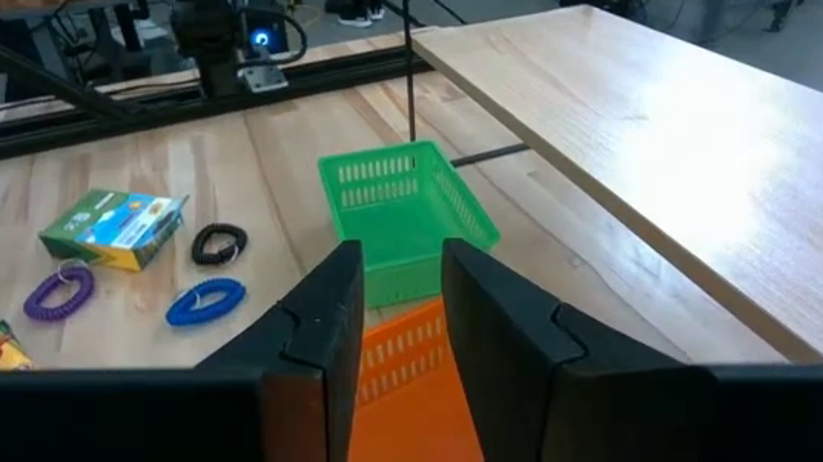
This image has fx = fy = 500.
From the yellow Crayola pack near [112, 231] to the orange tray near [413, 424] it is 30.3 cm.
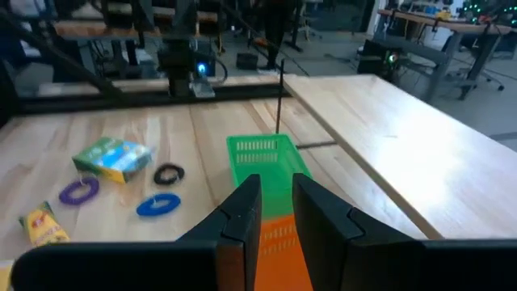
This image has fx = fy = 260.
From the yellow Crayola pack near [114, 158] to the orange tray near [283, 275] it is 32.3 cm.
